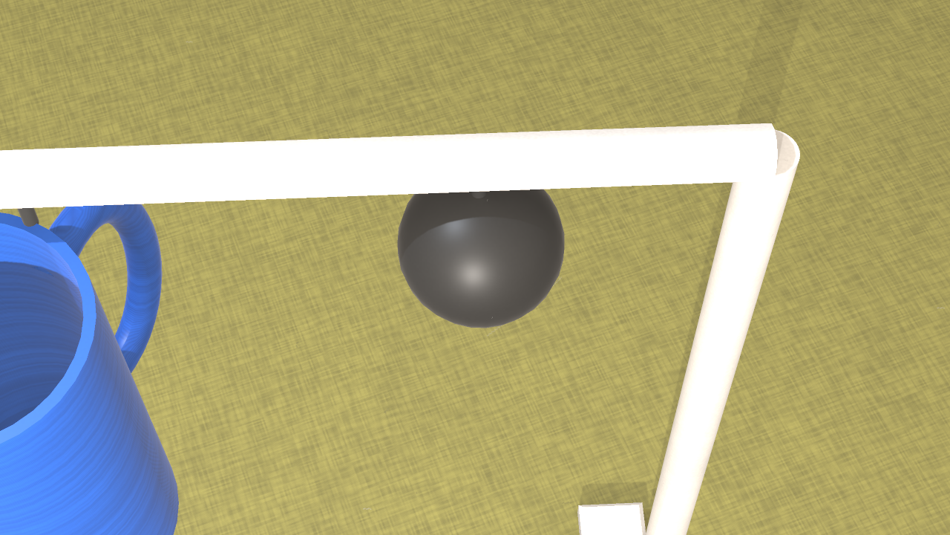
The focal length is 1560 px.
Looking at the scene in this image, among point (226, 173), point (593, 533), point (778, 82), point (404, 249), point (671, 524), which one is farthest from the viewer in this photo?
point (778, 82)

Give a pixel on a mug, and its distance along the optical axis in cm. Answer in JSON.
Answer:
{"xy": [98, 405], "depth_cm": 37.6}

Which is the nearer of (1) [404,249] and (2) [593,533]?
(1) [404,249]

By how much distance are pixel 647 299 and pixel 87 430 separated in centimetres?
46.7

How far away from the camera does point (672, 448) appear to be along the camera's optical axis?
0.499m

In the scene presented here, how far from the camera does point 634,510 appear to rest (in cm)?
72.7

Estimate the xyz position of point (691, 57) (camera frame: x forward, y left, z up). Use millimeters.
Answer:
(895, -124, 120)

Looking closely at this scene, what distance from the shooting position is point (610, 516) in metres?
0.725

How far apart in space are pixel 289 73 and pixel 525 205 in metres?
0.525

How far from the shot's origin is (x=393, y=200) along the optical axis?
2.748 feet

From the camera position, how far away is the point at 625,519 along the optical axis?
72.4cm

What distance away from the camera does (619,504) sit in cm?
73.0

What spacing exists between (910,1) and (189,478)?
0.502 metres

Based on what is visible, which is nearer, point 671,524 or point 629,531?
point 671,524

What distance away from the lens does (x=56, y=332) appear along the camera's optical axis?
42.9 cm

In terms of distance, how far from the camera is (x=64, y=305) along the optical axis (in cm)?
41.0

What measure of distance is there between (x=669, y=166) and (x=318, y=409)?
0.430 m

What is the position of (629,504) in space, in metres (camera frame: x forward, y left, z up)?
(0.730, -0.072, -0.111)
